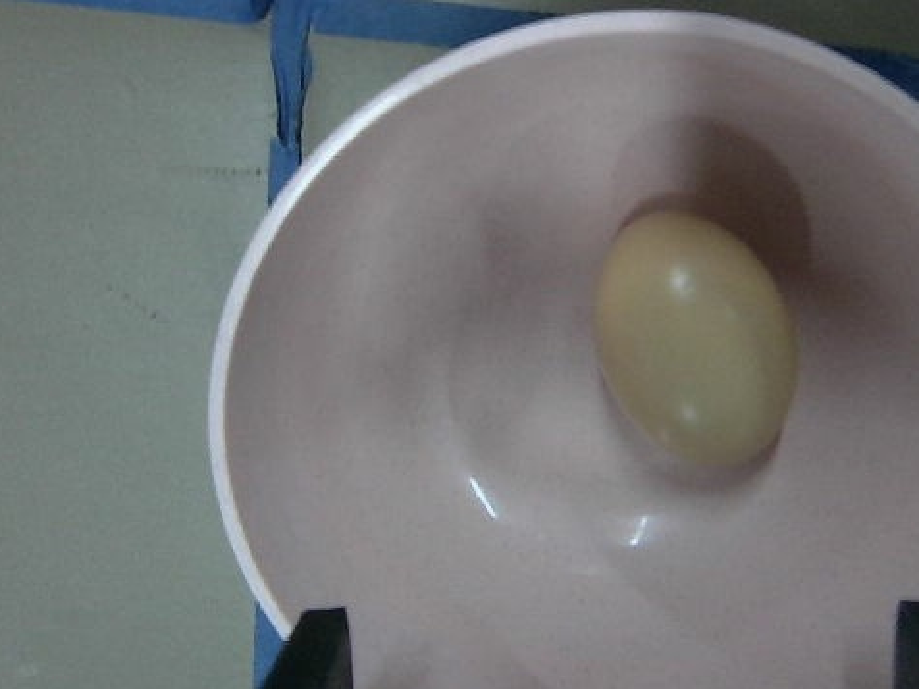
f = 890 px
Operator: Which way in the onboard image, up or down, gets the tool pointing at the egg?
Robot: Up.
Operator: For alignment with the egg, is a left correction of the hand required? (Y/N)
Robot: N.
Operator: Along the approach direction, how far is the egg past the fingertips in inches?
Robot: ~0.6 inches.
